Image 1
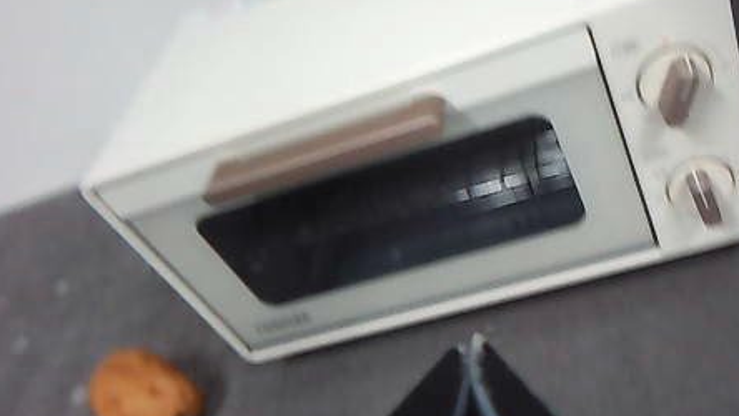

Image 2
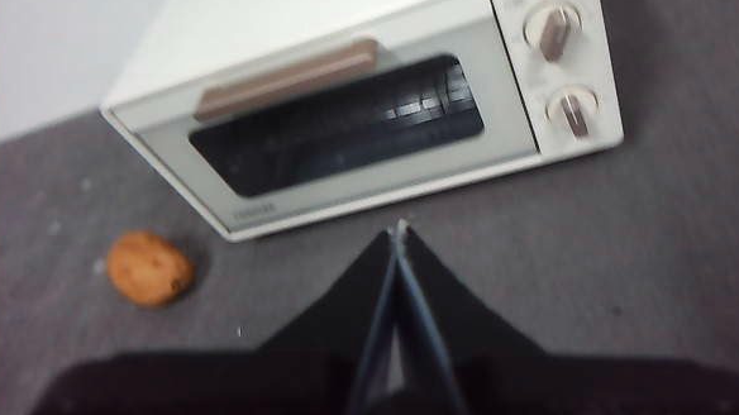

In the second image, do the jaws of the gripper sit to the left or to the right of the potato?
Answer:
Right
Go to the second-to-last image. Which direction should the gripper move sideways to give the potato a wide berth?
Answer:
Right
